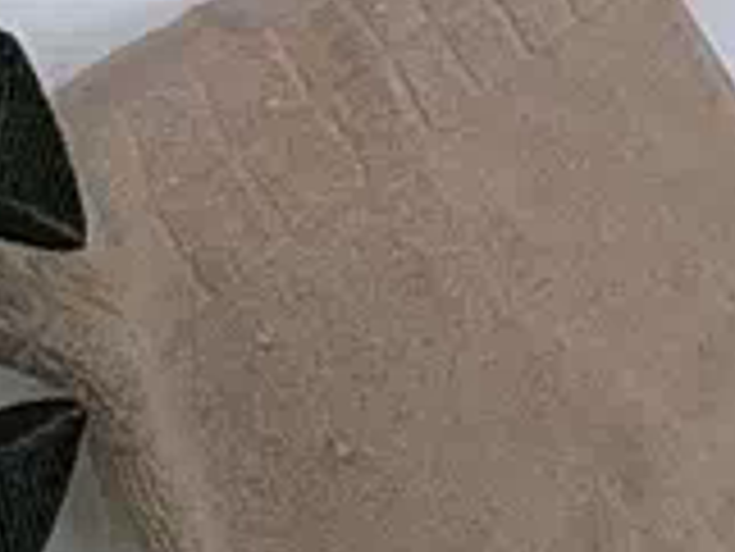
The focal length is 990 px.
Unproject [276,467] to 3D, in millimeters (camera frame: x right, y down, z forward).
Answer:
(-24, 53, 270)

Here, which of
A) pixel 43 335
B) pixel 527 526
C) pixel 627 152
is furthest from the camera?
pixel 627 152

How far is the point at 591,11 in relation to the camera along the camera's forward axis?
0.38m

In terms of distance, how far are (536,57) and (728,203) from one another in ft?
0.35

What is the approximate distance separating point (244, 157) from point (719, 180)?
0.21 m

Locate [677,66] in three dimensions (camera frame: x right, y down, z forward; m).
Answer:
(0.126, -0.085, 0.398)

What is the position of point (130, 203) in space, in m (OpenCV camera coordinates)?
(-0.062, -0.019, 0.265)

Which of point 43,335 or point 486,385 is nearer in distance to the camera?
point 43,335

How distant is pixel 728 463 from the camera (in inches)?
14.29

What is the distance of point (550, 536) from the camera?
12.31 inches

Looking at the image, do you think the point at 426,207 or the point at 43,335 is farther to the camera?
the point at 426,207

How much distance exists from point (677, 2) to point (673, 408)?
170 millimetres

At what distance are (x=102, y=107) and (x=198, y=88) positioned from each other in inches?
1.13

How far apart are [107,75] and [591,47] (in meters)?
0.19

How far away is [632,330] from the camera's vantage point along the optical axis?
351 mm

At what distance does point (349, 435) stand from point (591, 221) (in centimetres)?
12.7

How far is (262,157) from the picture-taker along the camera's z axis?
0.29m

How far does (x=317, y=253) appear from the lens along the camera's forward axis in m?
0.29

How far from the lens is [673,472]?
0.35 m

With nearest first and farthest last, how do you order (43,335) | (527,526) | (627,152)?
(43,335) < (527,526) < (627,152)

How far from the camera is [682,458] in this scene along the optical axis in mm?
351

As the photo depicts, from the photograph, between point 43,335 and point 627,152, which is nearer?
point 43,335

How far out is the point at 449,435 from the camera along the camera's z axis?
301 mm
